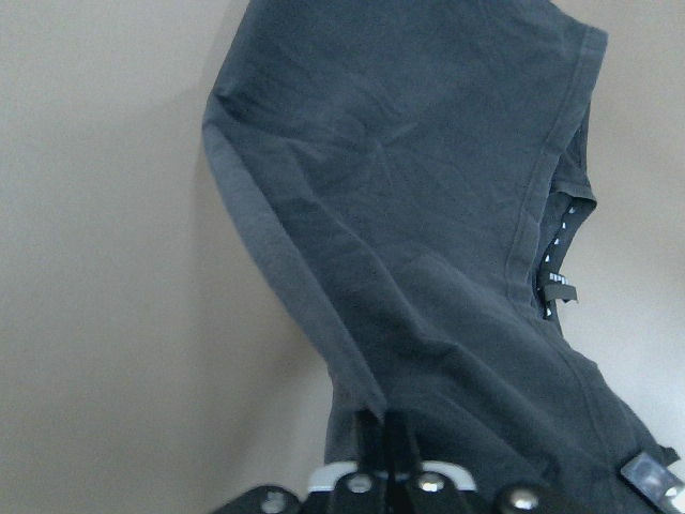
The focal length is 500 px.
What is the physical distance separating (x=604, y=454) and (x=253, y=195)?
0.196 metres

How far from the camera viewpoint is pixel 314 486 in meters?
0.109

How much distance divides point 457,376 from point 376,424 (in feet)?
0.267

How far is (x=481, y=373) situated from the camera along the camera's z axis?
209 millimetres

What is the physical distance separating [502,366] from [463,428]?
4.9 cm

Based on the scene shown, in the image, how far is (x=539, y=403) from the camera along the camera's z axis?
0.747 ft

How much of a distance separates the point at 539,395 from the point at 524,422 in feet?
0.082

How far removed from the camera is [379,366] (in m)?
0.201

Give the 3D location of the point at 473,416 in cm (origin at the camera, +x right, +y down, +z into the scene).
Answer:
(5.3, 6.3, 20.2)

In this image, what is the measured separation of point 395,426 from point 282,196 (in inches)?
4.97

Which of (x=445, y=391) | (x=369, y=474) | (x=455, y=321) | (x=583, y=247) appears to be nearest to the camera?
(x=369, y=474)

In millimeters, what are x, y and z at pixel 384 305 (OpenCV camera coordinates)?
(18, 19, 211)

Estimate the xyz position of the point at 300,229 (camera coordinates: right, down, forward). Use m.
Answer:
(-0.019, -0.014, 0.223)

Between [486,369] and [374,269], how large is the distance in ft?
0.210

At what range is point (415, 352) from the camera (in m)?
0.208

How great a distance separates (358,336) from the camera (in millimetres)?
205

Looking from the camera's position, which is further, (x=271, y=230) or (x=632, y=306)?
(x=632, y=306)

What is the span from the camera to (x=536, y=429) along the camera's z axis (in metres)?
0.211

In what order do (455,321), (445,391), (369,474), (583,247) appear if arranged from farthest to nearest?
(583,247) → (455,321) → (445,391) → (369,474)

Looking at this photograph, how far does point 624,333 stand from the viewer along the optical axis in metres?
0.428

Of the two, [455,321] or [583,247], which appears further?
[583,247]

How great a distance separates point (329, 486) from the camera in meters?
0.111
